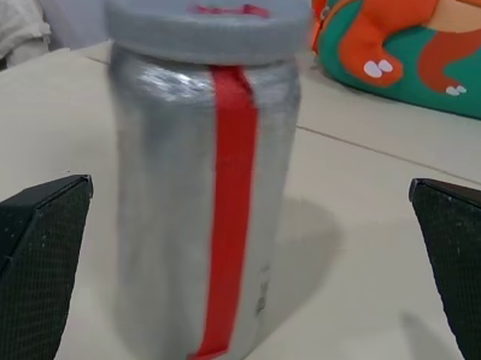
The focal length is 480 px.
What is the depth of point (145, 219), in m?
0.126
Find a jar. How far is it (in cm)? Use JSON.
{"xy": [206, 190], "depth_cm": 11.5}
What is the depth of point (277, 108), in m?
0.110
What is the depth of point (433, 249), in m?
0.096
